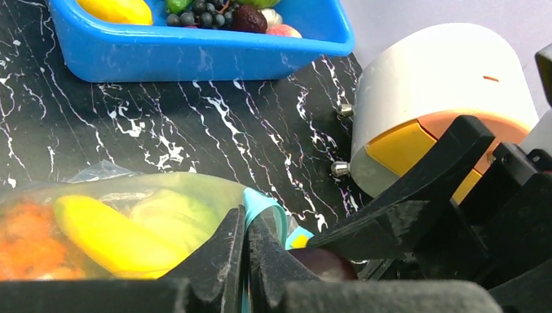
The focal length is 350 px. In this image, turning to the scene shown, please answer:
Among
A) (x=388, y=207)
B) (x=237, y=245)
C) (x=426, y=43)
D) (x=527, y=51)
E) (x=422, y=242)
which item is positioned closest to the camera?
(x=237, y=245)

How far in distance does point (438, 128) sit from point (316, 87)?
254mm

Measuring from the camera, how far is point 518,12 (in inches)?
24.21

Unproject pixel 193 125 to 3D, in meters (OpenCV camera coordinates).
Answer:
(-0.106, -0.040, 0.449)

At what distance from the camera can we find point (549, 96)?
6.61 inches

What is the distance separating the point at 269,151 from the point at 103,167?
0.23 m

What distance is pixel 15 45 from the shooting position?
0.35m

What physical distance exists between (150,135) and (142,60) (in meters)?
0.09

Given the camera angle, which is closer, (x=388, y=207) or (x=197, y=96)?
(x=388, y=207)

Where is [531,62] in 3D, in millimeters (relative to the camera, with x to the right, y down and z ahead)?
(426, -156, 624)

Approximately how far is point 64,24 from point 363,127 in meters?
0.39

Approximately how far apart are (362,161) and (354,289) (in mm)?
499

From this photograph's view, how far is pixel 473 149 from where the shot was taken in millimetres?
191

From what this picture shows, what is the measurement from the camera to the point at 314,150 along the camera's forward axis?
57.5cm

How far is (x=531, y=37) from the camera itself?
0.61 meters

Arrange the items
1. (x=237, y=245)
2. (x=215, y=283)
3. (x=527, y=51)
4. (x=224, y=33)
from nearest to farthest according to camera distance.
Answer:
(x=215, y=283)
(x=237, y=245)
(x=224, y=33)
(x=527, y=51)

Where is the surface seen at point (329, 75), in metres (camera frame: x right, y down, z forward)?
(0.100, -0.152, 0.684)

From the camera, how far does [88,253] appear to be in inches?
8.70

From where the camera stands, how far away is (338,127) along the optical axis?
63.9 cm

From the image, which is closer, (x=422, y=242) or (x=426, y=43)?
(x=422, y=242)

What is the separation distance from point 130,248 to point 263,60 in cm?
32.0

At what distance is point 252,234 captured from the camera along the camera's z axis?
0.379 feet

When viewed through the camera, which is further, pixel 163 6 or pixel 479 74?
pixel 163 6
